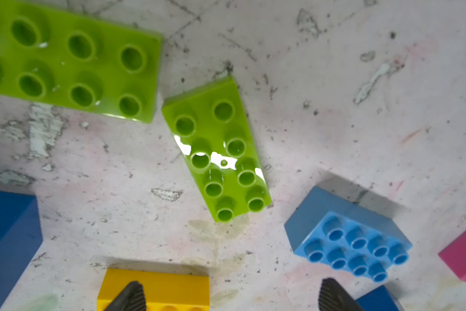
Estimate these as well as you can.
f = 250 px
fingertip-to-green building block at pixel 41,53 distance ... 10.5 centimeters.
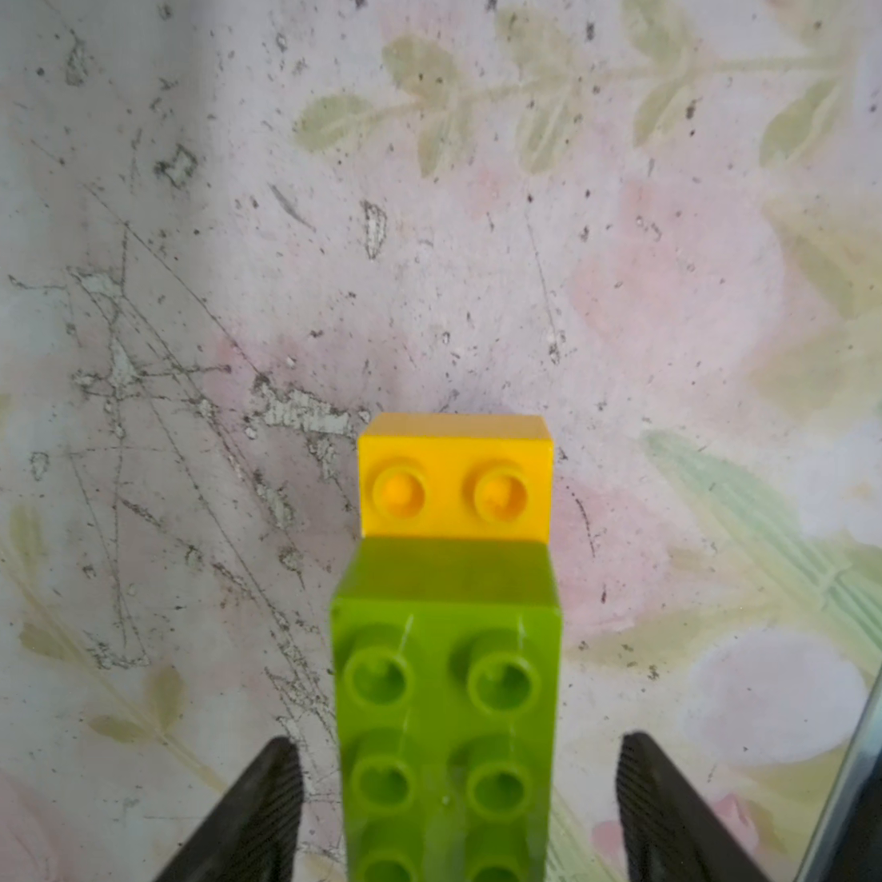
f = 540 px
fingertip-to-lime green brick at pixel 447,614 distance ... 4.0 centimeters.
